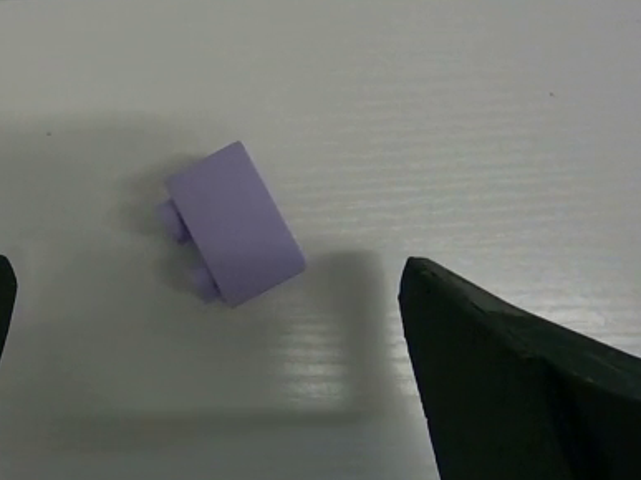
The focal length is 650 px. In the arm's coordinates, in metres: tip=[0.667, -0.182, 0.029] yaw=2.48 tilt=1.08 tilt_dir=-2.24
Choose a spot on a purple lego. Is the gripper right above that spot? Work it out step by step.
Purple lego: pixel (221, 207)
Going straight down, the gripper lands at: (202, 270)
Offset right in the image: about 0.004 m
Offset up in the image: about 0.012 m
Image right, in the arm's axes = (cos(yaw), sin(yaw)) = (cos(2.48), sin(2.48)) = (-0.789, 0.614)
Image up, in the arm's axes = (-sin(yaw), cos(yaw)) = (-0.614, -0.789)
Move = offset right * image right + offset up * image up = 0.004 * (-0.789, 0.614) + 0.012 * (-0.614, -0.789) = (-0.011, -0.007) m
Target = tip + move = (0.667, -0.182) + (-0.011, -0.007) = (0.656, -0.189) m
Length of the move = sqrt((-0.011)^2 + (-0.007)^2) = 0.013 m
Lined up (within 0.02 m)? 0.013 < 0.02, so yes
